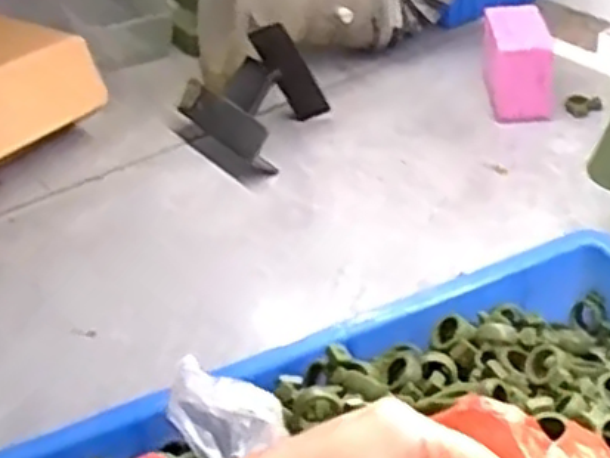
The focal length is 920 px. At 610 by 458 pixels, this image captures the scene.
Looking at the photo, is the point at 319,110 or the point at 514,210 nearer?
the point at 514,210

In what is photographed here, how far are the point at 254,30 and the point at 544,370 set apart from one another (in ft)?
1.63

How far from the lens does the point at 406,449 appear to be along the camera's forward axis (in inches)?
12.19

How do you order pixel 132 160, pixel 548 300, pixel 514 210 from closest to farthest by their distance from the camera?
pixel 548 300, pixel 514 210, pixel 132 160

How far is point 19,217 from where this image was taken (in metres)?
0.90

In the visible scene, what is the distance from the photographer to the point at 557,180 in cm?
85.0

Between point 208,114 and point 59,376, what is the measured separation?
1.125 ft

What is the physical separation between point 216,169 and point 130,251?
150mm

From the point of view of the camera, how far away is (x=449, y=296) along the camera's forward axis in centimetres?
62.2

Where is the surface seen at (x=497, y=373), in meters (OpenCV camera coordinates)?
(0.116, 0.087, 0.550)

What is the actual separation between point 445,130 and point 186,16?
38.2cm

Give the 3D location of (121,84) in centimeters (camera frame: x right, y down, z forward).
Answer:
(-21.8, -17.4, 111.3)

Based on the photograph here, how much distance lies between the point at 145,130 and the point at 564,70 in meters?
0.46

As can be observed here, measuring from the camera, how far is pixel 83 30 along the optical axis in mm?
1165

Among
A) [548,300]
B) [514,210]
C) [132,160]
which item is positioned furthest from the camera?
[132,160]

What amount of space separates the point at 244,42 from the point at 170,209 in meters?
0.20

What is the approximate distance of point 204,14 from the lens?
3.658ft

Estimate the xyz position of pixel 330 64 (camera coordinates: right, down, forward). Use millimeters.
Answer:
(30, -195, 1076)

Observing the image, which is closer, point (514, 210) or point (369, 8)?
point (514, 210)

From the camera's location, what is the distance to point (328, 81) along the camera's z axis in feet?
3.44

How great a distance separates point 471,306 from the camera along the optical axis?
61.9 centimetres

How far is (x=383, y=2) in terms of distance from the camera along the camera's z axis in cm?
101.6
